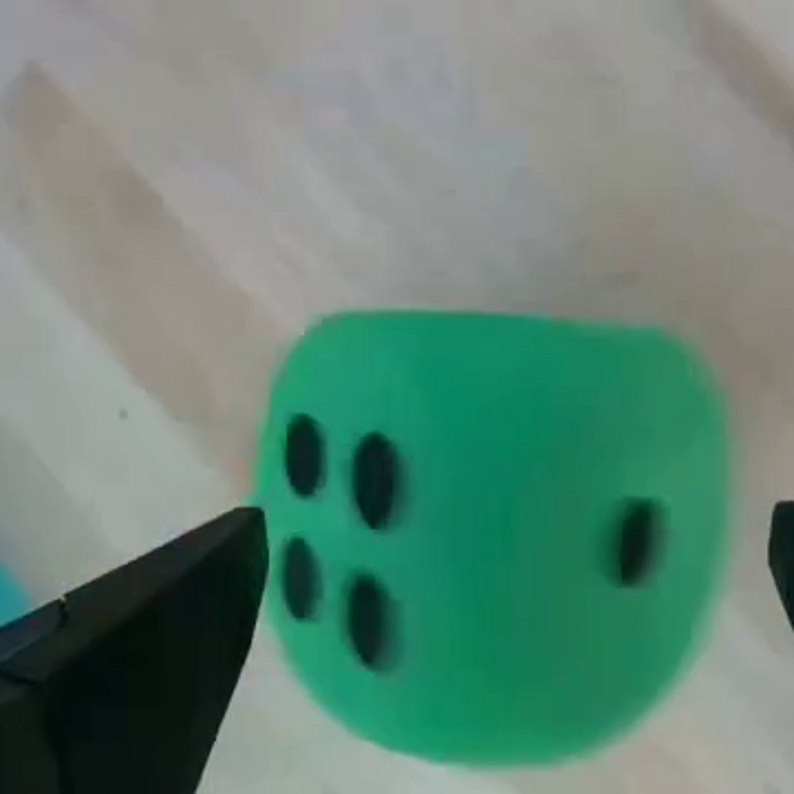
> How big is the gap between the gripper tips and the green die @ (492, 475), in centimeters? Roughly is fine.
The green die @ (492, 475) is 1 centimeter away.
